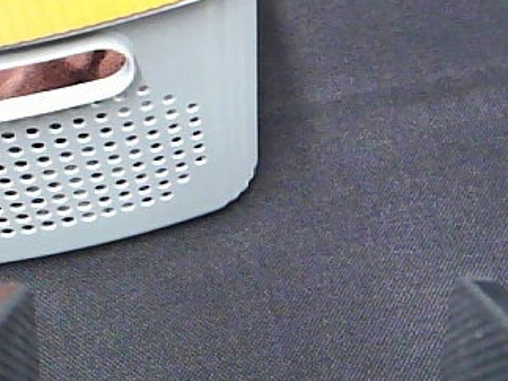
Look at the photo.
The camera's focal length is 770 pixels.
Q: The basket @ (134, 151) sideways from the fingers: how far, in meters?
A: About 0.046 meters to the left.
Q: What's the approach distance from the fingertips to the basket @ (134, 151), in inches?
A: Approximately 9.6 inches.
